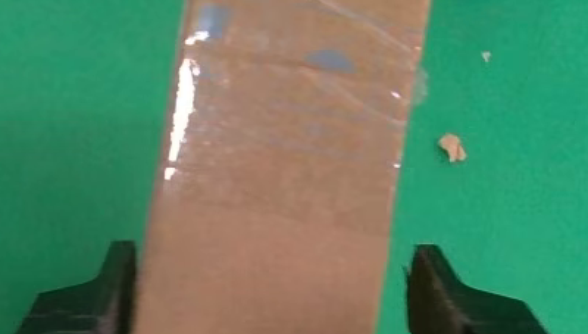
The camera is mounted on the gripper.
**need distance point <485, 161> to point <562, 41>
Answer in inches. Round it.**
3 inches

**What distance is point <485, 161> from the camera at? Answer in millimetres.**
384 millimetres

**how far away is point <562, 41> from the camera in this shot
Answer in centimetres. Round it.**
40 centimetres

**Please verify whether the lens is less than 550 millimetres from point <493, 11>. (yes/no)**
yes

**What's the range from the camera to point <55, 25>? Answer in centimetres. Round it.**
40 centimetres

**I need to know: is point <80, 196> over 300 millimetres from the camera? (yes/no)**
yes

